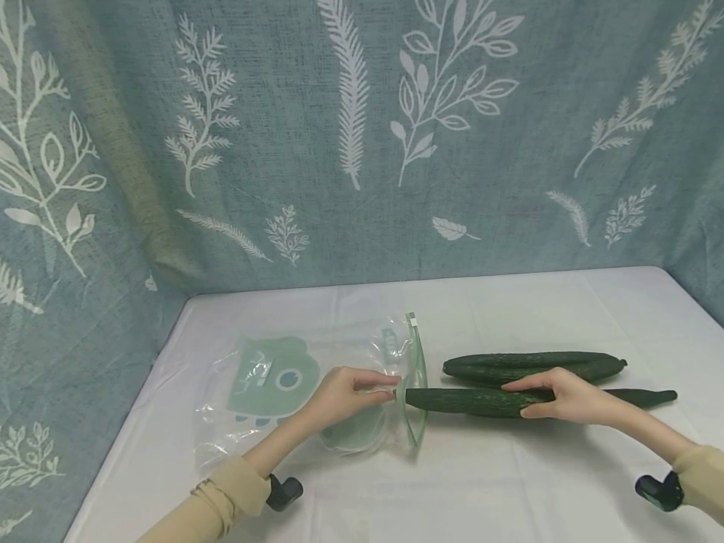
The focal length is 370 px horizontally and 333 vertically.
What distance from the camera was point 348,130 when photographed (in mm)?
527

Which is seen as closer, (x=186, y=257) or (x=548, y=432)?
(x=548, y=432)

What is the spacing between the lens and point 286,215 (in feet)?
2.11

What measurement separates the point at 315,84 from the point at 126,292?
1.345 ft

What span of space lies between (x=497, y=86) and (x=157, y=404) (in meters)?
0.71

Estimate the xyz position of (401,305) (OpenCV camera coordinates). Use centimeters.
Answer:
(7.8, 7.4, 72.9)

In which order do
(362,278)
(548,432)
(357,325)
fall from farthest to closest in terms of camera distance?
(362,278) → (357,325) → (548,432)

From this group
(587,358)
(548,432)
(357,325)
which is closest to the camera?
(548,432)

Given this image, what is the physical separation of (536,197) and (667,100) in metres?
0.22

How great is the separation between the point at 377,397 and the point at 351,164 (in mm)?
373

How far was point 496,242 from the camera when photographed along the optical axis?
0.70 m

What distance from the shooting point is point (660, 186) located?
0.60 m

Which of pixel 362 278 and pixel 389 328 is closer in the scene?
pixel 389 328

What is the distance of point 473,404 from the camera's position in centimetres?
48.6

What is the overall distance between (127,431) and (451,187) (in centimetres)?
64.4

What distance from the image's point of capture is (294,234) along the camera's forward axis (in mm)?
676

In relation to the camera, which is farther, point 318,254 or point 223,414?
point 318,254

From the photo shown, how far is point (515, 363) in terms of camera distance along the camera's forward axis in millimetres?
572

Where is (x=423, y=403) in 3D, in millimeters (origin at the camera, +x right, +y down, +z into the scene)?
(85, 201, 509)

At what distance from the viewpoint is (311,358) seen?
2.104 ft

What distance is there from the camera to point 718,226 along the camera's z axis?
0.62 meters

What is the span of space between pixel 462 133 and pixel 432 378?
42.4 cm

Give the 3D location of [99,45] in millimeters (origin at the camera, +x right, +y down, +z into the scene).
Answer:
(-316, -304, 471)
